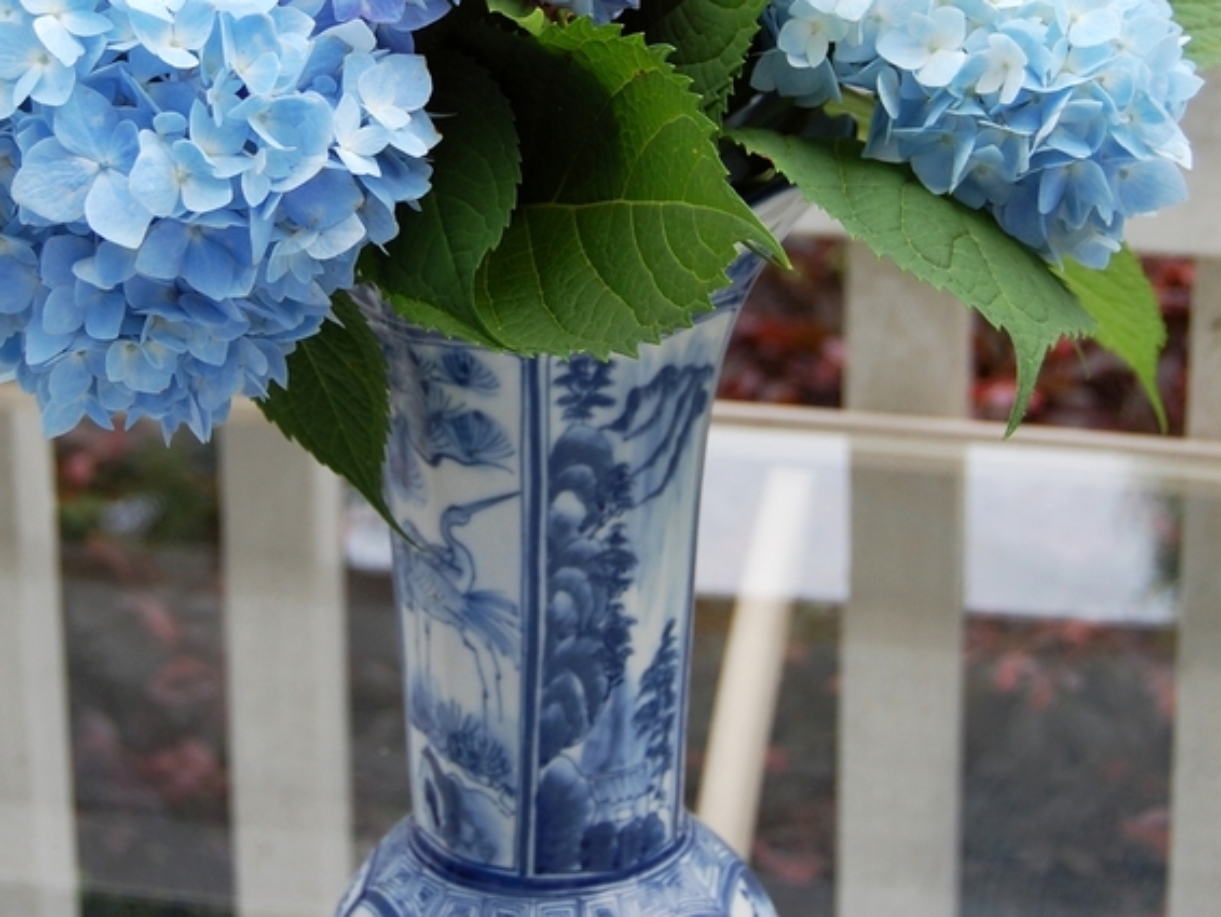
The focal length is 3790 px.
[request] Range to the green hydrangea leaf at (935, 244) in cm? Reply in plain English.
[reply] Somewhere near 99.9 cm.
